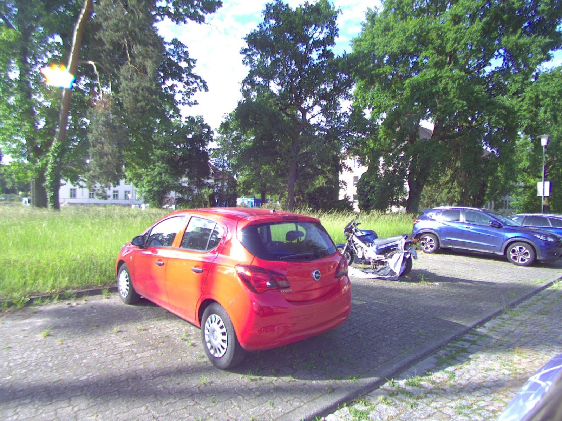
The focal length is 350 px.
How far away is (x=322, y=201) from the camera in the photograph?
3620cm

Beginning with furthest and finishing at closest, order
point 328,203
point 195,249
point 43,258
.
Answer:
point 328,203 → point 43,258 → point 195,249

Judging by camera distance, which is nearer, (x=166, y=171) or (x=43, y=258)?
(x=43, y=258)

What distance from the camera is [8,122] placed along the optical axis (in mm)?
20632

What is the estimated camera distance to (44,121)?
24.3m

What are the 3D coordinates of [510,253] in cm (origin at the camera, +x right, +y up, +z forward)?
(666, -121, 1059)

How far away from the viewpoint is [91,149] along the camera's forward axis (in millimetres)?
18597

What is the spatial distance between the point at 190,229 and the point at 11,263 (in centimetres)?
384

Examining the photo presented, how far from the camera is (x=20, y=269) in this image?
543cm

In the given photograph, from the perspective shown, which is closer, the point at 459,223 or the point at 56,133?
the point at 459,223

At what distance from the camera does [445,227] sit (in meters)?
11.8

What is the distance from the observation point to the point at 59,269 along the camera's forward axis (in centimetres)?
564

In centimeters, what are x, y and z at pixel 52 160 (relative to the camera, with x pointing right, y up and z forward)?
(-1414, 299, 2072)

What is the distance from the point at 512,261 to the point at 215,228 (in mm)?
10354

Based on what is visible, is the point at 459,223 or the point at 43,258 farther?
the point at 459,223

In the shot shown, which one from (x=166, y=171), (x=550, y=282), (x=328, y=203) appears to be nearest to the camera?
(x=550, y=282)

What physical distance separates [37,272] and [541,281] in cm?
991

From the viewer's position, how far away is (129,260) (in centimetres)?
495

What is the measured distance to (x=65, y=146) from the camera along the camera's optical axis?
22.6m

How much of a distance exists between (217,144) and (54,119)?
30.4 m

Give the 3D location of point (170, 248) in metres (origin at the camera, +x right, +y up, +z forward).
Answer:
(-1.33, -0.44, 4.13)

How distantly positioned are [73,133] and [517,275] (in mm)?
25450

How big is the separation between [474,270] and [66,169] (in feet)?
93.0
